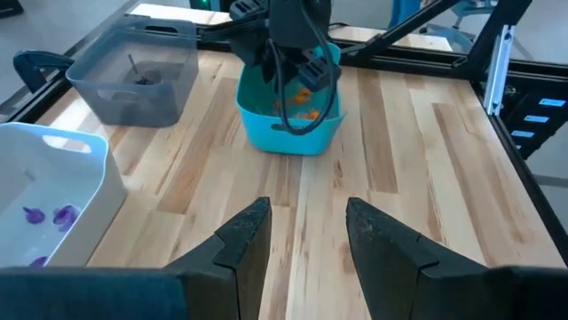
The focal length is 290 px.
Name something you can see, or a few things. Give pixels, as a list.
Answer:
- teal bin (293, 124)

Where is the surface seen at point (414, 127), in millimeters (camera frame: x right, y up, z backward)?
(212, 58, -474)

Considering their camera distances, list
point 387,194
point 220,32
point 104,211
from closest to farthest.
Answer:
point 104,211, point 220,32, point 387,194

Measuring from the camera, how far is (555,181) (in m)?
1.511

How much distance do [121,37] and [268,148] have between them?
364 millimetres

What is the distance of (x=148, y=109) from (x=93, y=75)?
0.127 meters

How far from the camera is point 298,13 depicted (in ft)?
0.862

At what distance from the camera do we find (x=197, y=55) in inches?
20.77

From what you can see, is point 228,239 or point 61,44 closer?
point 228,239

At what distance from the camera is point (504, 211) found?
375 mm

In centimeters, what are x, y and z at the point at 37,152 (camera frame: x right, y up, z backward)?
(-29.8, 1.2, -34.1)

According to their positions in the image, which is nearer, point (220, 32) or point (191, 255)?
point (191, 255)

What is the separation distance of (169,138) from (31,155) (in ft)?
0.526

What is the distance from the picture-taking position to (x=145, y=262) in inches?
12.05

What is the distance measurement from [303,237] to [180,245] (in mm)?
140

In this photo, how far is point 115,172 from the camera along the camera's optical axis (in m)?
0.323

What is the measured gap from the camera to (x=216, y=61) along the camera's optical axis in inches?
22.49

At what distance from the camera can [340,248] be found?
0.329 meters
